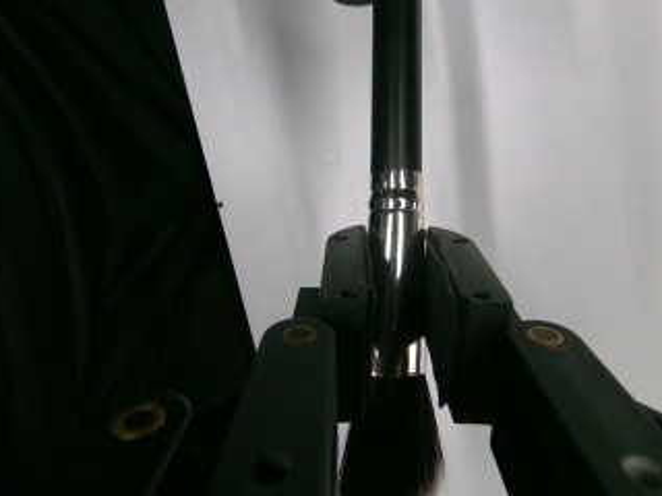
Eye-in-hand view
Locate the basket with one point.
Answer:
No basket visible.
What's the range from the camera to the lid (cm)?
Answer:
Not in frame.
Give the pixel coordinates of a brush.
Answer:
x=396, y=125
